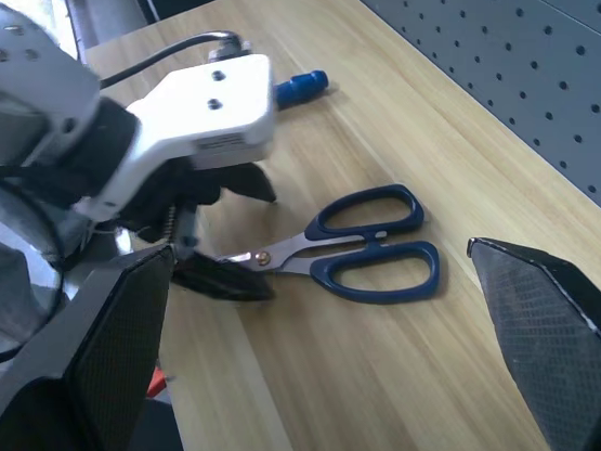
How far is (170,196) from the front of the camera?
228 millimetres

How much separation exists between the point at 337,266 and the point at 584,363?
20.8cm

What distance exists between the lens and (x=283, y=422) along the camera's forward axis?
23.6 cm

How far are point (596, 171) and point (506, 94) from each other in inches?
3.19

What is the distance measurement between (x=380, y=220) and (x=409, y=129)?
8.7 cm

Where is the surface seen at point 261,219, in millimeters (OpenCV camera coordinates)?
(-28, -4, 307)

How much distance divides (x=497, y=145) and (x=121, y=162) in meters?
0.26

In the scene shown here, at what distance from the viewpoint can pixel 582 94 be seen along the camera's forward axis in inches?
9.89

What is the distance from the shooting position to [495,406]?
0.23m

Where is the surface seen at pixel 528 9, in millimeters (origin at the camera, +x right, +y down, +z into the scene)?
(138, -131, 258)

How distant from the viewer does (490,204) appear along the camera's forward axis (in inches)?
11.39

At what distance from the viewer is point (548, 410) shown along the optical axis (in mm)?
77

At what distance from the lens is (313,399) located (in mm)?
240

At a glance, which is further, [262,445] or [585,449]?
[262,445]

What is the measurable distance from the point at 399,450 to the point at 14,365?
8.20 inches

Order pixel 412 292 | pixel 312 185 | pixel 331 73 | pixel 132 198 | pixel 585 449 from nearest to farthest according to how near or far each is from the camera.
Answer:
pixel 585 449
pixel 132 198
pixel 412 292
pixel 312 185
pixel 331 73

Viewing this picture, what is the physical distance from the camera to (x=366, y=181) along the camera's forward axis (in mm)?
313

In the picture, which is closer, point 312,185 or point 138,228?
point 138,228

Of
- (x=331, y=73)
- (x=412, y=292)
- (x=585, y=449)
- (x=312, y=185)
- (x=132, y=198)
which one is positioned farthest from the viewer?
(x=331, y=73)

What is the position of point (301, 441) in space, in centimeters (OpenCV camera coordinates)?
(0.0, 11.6, 23.0)

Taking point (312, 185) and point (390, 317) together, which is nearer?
point (390, 317)

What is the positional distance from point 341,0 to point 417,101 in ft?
0.59

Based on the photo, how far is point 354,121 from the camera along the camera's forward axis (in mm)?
349
